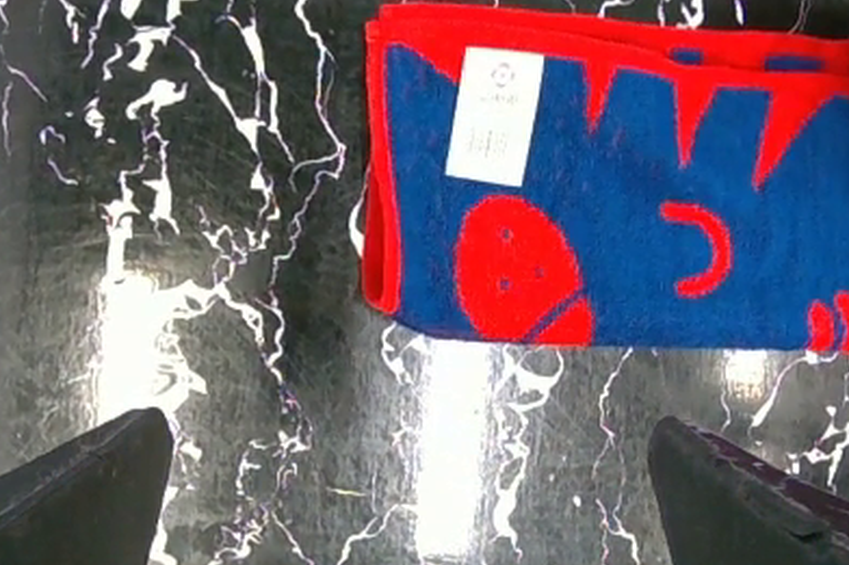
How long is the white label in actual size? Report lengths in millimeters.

50

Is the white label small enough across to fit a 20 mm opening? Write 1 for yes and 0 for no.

0

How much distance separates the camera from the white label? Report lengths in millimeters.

322

